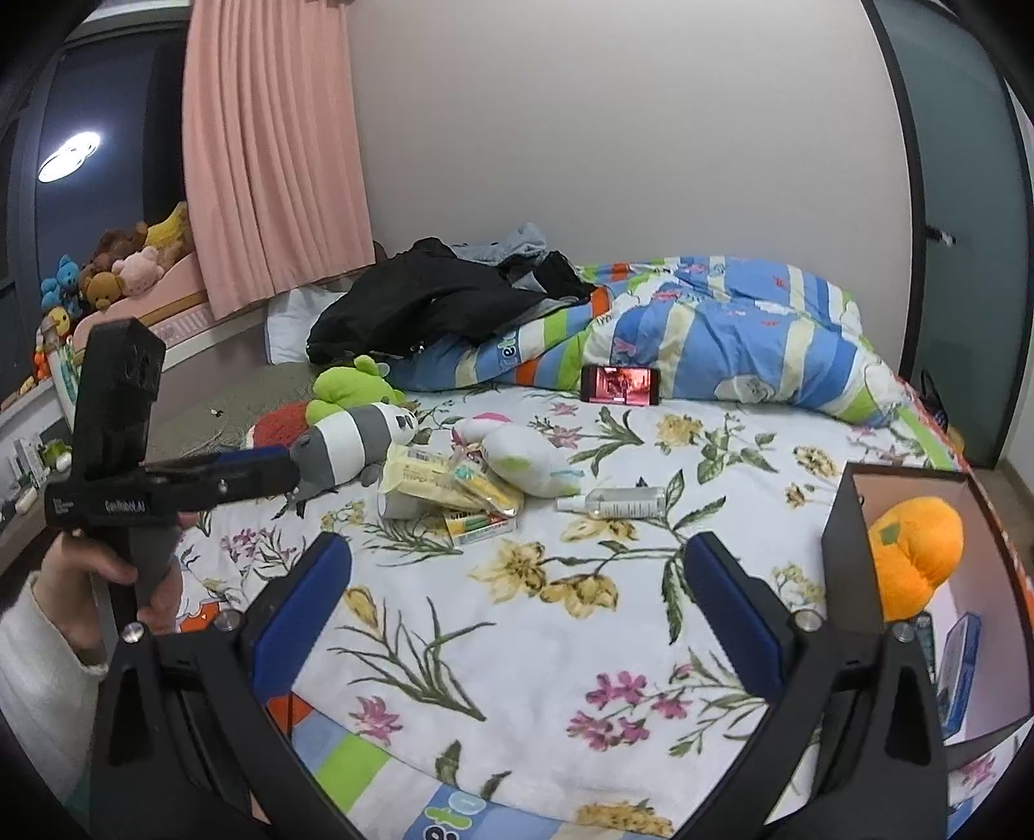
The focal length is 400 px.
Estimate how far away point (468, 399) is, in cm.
88.8
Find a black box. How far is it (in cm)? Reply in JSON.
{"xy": [845, 550], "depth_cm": 27.6}
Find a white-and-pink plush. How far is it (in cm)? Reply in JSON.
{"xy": [524, 453], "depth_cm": 47.2}
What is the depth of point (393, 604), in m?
0.396
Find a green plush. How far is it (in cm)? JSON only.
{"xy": [349, 388], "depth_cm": 71.0}
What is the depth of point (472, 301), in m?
0.808
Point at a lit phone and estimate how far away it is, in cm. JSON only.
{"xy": [619, 386], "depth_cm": 76.3}
